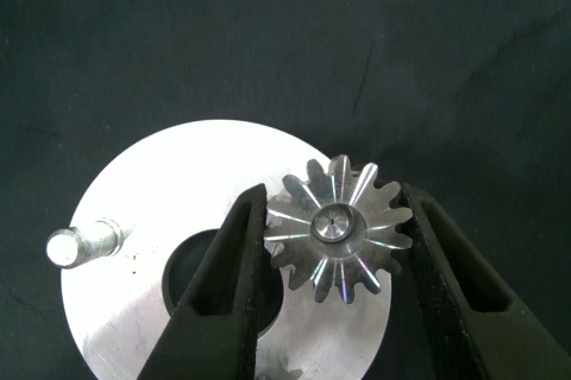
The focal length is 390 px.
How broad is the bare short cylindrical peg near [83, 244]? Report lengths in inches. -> around 0.6 inches
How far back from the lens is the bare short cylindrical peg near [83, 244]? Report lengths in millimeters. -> around 131 millimeters
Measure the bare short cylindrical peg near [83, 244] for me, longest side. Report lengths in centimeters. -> around 3.3 centimeters
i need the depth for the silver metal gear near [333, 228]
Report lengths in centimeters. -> around 10.6 centimeters
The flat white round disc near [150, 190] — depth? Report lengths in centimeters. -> around 15.3 centimeters
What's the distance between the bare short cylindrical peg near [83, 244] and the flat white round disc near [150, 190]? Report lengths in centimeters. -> around 3.3 centimeters
